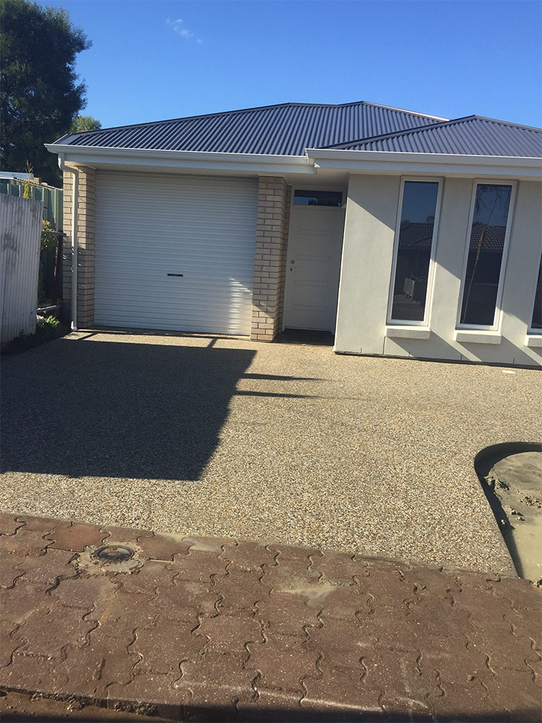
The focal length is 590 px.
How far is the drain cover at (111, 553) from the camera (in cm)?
353.1
